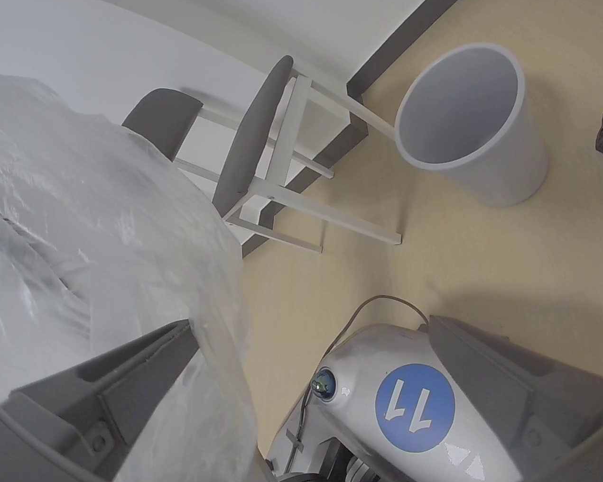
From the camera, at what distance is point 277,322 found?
1092 millimetres

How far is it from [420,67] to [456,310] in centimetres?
79.2

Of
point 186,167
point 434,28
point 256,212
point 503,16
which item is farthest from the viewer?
point 256,212

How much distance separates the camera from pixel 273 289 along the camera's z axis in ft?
4.02

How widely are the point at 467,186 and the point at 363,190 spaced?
1.559 feet

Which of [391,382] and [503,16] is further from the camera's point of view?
[503,16]

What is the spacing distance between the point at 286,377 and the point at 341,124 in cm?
98.9

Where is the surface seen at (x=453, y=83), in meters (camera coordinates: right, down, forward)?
(0.279, -0.277, 0.339)

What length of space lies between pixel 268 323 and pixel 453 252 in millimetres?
922

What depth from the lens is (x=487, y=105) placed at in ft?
1.15

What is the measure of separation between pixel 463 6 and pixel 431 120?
2.158ft

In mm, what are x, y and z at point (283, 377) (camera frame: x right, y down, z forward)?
(-73, 541, 929)

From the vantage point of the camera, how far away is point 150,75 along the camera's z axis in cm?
66.1

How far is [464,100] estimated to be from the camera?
36.3 centimetres

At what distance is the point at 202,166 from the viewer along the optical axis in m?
1.12

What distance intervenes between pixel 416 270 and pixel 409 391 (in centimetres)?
36.5

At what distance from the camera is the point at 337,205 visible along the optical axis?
925mm

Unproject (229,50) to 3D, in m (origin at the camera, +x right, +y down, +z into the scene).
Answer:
(-0.234, -0.583, 0.608)

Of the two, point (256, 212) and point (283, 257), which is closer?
point (283, 257)

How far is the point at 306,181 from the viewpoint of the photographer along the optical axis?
1177 mm

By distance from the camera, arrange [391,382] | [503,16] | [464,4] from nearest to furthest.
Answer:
[391,382], [503,16], [464,4]

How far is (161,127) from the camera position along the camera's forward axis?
0.67m

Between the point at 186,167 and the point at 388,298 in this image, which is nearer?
the point at 388,298
